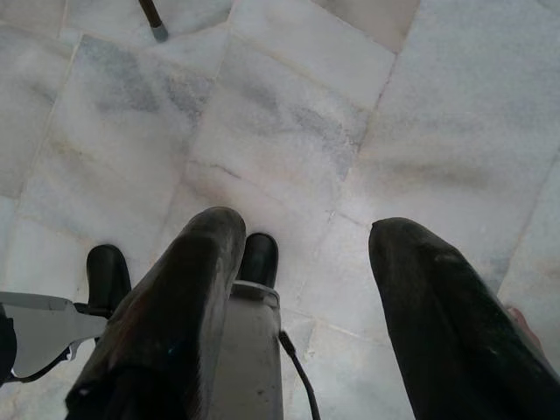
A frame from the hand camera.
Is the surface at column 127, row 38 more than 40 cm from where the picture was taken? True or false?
true
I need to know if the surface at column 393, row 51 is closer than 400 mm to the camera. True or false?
false
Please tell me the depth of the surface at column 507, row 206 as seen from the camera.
Around 63.5 cm.
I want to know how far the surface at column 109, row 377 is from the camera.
Maybe 6.5 cm.
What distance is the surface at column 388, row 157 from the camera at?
Roughly 63.7 cm.
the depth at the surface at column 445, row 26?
Approximately 63.3 cm.
